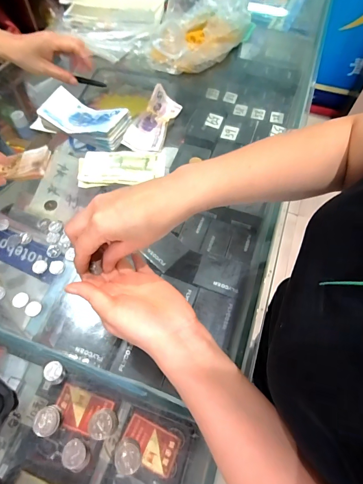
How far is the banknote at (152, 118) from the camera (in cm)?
50.6
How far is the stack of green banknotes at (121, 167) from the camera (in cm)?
46.9
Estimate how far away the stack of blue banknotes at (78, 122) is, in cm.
50.1
